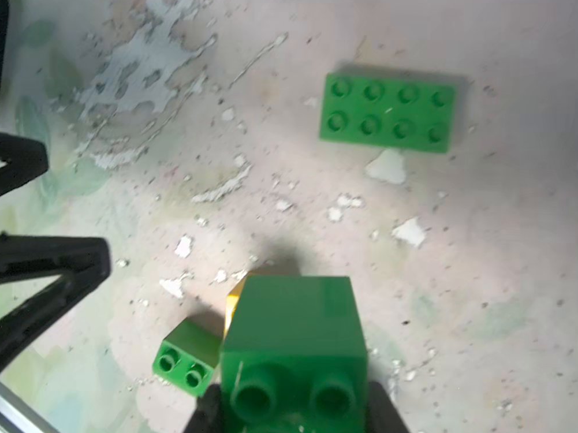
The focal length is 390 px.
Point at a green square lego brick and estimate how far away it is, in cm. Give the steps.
Position in the image: (381, 112)
Endpoints: (322, 105), (452, 119)
Size in the image = √((452 − 322)² + (119 − 105)²) = 131 px
Actual size ≈ 6.4 cm
Depth = focal length × actual size / size in the image = 390 × 6.4 / 131 = 19.1 cm
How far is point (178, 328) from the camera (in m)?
0.23
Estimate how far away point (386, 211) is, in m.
0.22
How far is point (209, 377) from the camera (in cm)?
20.5
